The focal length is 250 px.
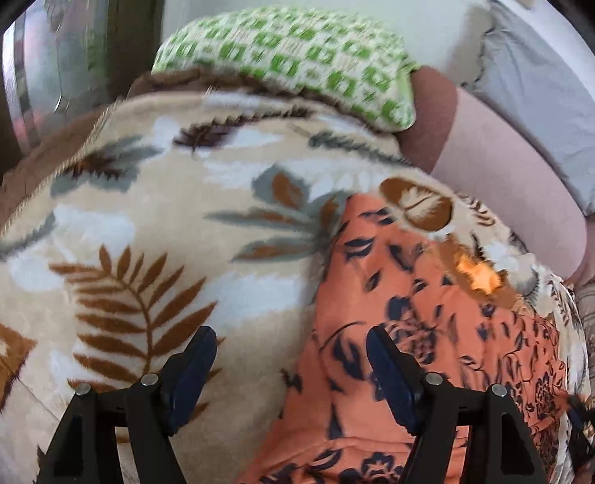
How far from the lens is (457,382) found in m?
0.14

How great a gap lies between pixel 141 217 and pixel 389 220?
0.21 metres

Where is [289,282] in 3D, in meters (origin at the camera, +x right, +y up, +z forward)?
(-0.006, -0.031, 0.184)

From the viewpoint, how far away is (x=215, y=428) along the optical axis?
106 millimetres

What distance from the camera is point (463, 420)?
5.2 cm

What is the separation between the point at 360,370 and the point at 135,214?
219mm

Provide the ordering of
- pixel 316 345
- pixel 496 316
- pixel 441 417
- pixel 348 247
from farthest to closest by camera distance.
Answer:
pixel 496 316 > pixel 348 247 > pixel 316 345 > pixel 441 417

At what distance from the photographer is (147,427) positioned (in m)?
0.04

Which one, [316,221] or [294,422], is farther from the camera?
[316,221]

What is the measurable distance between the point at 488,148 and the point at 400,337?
0.48 metres

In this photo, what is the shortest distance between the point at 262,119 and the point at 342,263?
0.26m

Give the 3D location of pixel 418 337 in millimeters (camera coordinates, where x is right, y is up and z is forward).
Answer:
(89, -67, 155)

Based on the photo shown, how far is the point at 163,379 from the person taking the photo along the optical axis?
0.07 meters

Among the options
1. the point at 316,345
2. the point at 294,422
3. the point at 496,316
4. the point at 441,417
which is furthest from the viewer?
the point at 496,316

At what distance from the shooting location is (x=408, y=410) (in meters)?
0.06

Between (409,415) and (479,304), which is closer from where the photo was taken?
(409,415)

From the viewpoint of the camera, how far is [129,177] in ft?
0.71

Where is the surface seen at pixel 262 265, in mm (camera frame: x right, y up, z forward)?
(-27, -18, 187)

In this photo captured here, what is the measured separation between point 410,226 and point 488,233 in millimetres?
222

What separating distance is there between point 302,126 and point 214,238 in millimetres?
231

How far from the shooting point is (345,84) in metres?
0.33

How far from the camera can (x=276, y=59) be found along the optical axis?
323mm

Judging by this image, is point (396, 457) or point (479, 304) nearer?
point (396, 457)
